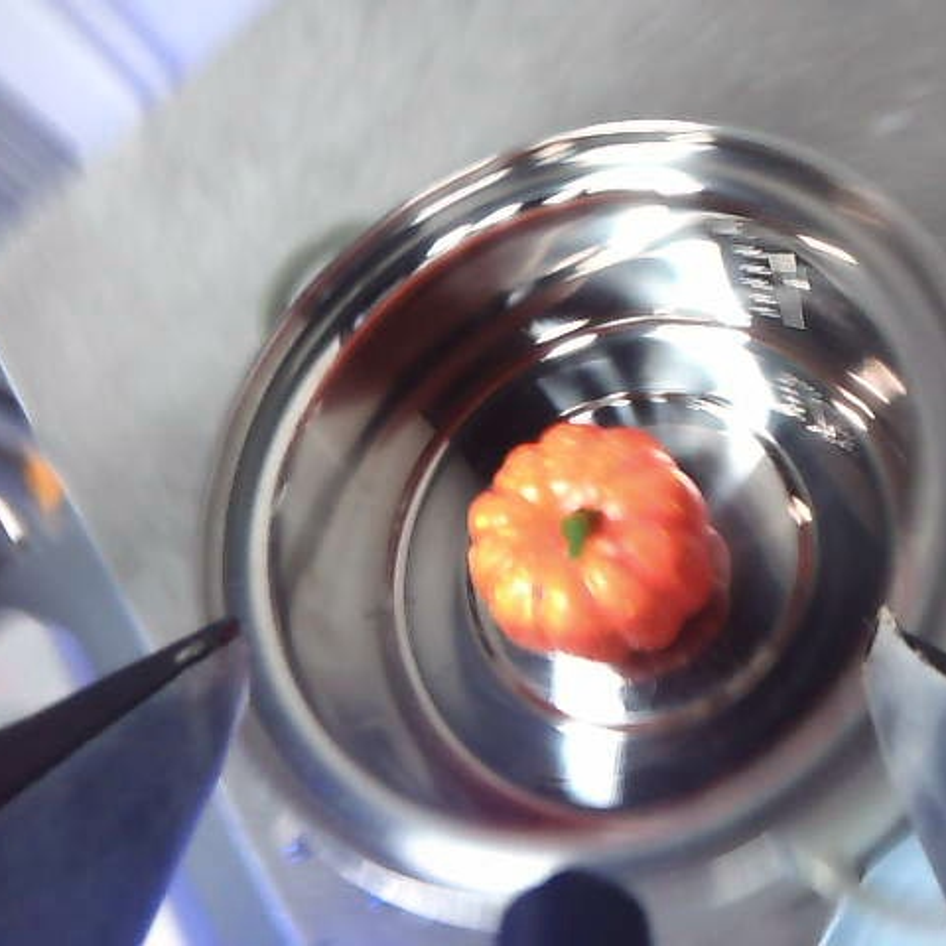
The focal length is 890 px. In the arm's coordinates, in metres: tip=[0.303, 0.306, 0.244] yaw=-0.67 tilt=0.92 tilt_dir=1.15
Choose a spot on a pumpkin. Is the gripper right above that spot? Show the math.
Pumpkin: pixel (598, 542)
Going straight down, the gripper lands at: (742, 836)
Gap right in the image ≈ -0.024 m
Gap up in the image ≈ 0.069 m
Image right, in the arm's axes = (cos(yaw), sin(yaw)) = (cos(-0.67), sin(-0.67)) = (0.784, -0.621)
Image up, in the arm's axes = (-sin(yaw), cos(yaw)) = (0.621, 0.784)
Move = gap right * image right + gap up * image up = -0.024 * (0.784, -0.621) + 0.069 * (0.621, 0.784) = (0.024, 0.069) m
New position = tip + move = (0.303, 0.306) + (0.024, 0.069) = (0.327, 0.375) m
Length of the move = sqrt(0.024^2 + 0.069^2) = 0.073 m
Lined up (within 0.02 m)? 0.073 >= 0.02, so no
